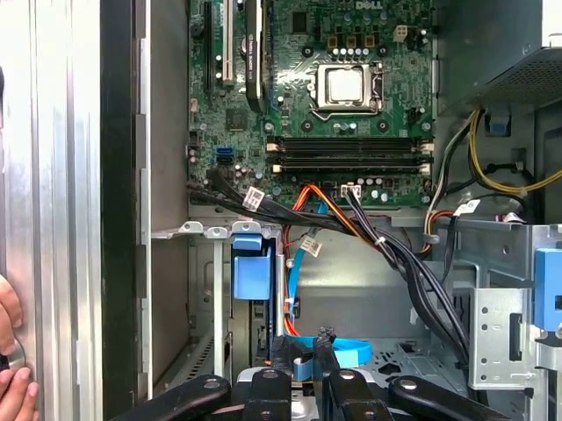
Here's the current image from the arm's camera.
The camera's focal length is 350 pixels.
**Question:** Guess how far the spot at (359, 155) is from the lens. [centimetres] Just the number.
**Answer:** 34.2

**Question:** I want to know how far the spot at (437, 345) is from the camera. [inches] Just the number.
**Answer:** 13.4

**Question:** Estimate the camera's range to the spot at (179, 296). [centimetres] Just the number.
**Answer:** 33.3

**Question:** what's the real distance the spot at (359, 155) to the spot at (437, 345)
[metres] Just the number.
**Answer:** 0.202

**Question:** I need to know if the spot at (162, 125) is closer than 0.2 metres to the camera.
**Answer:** no

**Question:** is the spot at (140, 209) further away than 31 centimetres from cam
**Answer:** no

